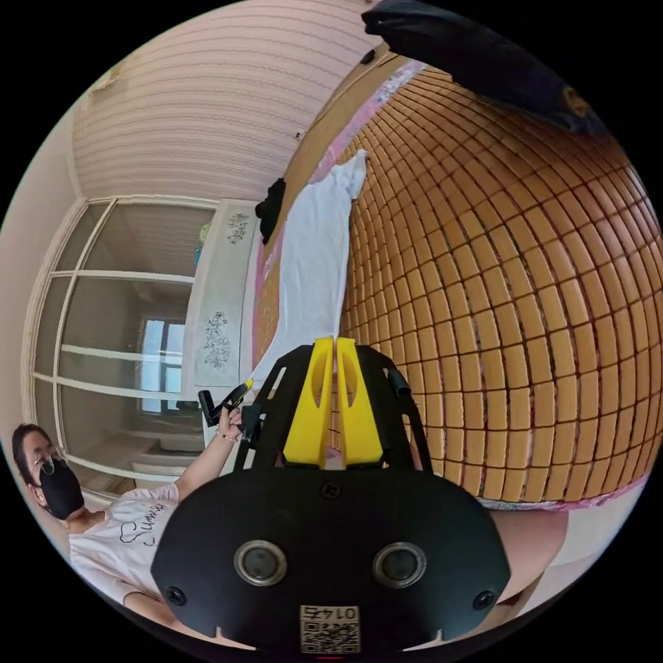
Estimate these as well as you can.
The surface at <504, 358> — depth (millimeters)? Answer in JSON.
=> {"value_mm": 122}
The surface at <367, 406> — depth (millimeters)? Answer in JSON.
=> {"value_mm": 74}
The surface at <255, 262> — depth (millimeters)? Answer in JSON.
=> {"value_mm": 1268}
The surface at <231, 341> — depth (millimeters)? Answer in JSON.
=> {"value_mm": 1132}
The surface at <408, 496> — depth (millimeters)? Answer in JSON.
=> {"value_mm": 41}
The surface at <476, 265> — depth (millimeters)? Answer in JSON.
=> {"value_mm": 145}
